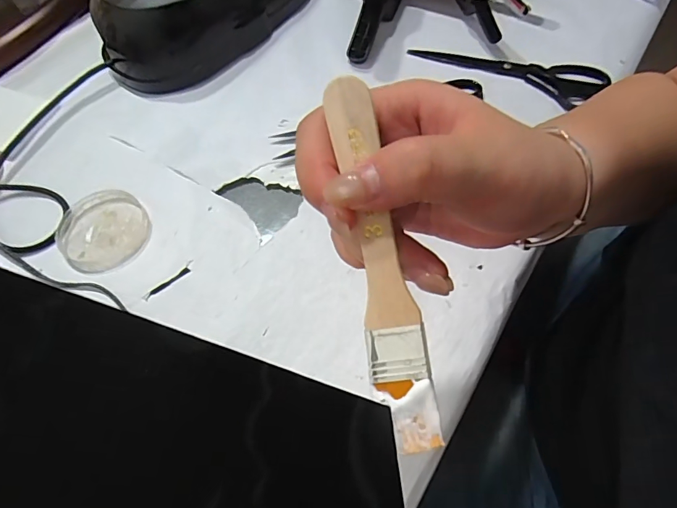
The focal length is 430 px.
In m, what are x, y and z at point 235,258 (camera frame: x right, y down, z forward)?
(-0.102, 0.004, 0.440)

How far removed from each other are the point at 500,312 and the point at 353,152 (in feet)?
0.91

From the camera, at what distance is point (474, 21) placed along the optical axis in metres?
0.54

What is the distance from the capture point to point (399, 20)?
58.0 cm

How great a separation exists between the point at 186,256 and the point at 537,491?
1.437ft

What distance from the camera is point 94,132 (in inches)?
21.12

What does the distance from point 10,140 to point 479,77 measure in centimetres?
57.0

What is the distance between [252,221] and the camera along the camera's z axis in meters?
0.46

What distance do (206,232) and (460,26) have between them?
42.8 centimetres

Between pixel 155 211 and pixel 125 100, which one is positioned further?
pixel 125 100

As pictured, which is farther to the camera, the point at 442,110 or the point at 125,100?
the point at 125,100

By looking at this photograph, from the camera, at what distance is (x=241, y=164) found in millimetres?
490

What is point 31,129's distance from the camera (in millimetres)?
554

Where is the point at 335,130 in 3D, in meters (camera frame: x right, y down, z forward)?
(-0.001, -0.047, 0.164)

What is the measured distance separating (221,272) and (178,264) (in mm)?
46

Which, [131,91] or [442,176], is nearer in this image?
[442,176]

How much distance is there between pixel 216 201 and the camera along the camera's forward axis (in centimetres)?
47.5

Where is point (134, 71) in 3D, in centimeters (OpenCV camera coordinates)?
(-24.9, -22.4, 55.6)

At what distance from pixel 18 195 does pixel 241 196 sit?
0.792ft

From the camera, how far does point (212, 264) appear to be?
44.1 cm

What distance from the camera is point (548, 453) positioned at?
41.6 cm

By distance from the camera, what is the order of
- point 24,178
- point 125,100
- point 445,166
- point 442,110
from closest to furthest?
1. point 445,166
2. point 442,110
3. point 24,178
4. point 125,100

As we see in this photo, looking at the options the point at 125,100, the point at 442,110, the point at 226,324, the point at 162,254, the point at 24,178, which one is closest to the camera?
the point at 442,110
